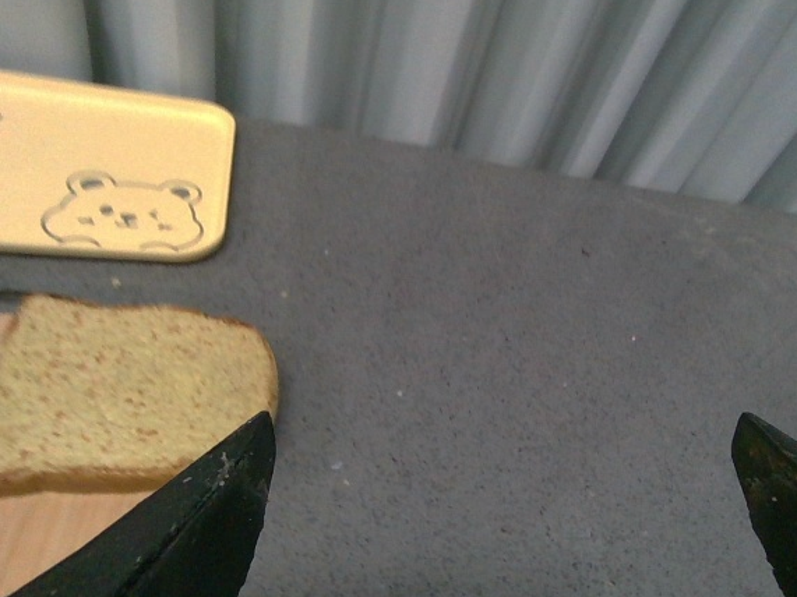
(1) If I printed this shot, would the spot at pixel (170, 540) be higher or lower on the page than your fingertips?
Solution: The spot at pixel (170, 540) is lower in the shot.
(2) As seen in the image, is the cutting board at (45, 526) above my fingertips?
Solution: No.
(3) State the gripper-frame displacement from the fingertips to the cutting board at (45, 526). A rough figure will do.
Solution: I can touch the cutting board at (45, 526) with my fingertips by moving 194 mm to the left, 147 mm down and 92 mm forward.
